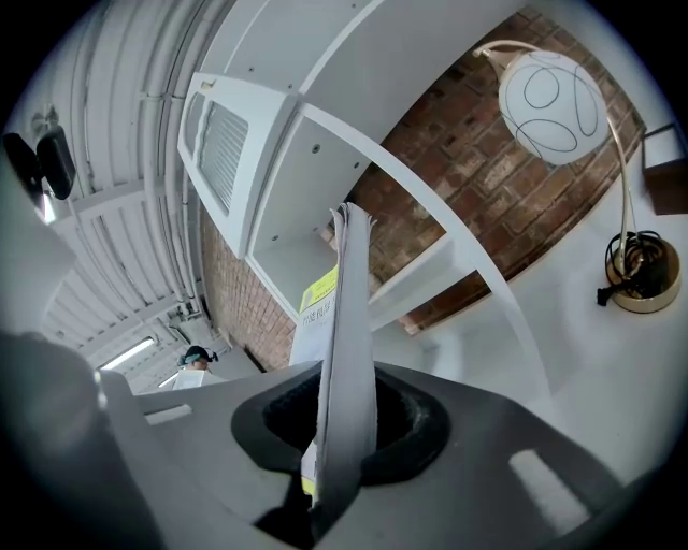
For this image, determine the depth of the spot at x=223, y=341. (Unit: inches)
92.6 inches

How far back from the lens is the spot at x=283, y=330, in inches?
41.2 inches

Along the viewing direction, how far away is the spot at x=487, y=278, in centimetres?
11.6 centimetres

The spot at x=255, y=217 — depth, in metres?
0.248 metres

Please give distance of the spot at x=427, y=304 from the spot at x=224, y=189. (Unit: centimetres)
60.2 centimetres

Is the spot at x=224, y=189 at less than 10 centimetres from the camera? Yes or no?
no

